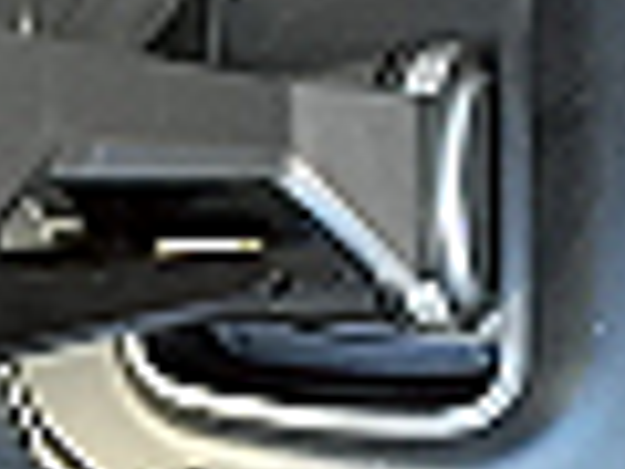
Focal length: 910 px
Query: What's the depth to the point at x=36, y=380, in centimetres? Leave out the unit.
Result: 56
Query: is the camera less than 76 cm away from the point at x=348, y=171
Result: yep
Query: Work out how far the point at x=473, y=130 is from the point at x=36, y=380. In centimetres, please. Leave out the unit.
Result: 32
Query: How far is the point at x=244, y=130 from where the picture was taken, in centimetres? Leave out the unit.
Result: 28
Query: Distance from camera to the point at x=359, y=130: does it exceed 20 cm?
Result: yep
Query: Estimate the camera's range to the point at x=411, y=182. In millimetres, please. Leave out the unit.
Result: 361
